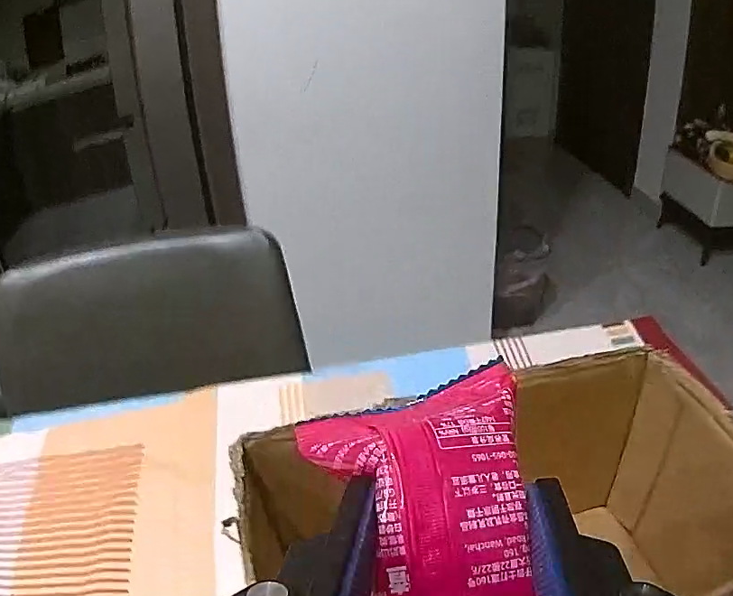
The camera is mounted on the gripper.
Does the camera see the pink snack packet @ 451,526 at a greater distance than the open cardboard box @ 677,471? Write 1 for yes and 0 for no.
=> 0
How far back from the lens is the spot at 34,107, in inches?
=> Approximately 106.7 inches.
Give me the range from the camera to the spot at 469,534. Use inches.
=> Looks like 4.3 inches.
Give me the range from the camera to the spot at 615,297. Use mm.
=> Around 1842 millimetres.
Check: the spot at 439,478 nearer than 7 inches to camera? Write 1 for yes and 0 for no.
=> 1
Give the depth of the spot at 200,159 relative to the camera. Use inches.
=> Estimated at 47.0 inches.
